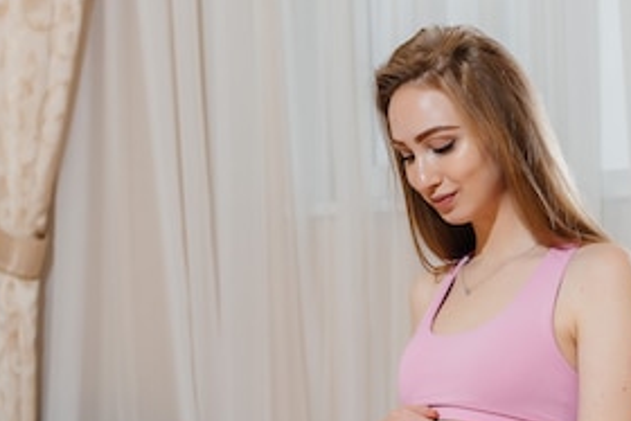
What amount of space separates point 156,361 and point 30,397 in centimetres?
28

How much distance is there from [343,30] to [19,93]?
2.40 feet

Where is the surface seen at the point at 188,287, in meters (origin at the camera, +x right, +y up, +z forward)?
(-0.27, -0.16, 3.24)

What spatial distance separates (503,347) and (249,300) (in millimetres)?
1623

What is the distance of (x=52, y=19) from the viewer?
132 inches

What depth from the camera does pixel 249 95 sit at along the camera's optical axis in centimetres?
323

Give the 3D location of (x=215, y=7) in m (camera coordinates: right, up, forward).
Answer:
(-0.21, 0.43, 3.25)

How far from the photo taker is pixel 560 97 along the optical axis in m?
2.98

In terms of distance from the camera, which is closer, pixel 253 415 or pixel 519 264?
pixel 519 264

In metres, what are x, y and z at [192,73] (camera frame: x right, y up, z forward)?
(-0.26, 0.29, 3.26)

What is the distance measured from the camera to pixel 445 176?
167 centimetres

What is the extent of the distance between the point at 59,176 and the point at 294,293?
611 mm

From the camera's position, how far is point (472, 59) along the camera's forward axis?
65.4 inches

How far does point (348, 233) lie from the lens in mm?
3110

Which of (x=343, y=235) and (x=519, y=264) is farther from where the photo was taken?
(x=343, y=235)

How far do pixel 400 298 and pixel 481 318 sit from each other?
141cm

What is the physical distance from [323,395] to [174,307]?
0.37 metres

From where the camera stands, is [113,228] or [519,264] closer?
[519,264]

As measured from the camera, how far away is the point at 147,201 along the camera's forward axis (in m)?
3.32

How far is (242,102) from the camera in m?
3.24

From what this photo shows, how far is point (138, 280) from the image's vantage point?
3.32m
